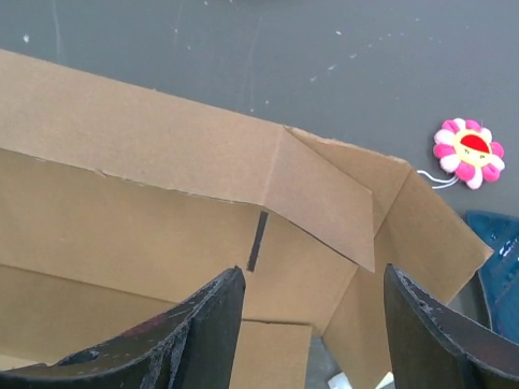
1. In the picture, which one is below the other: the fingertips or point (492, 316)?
Point (492, 316)
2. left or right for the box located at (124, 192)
Left
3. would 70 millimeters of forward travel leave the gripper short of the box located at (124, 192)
Yes
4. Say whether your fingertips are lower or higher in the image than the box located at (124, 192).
Lower
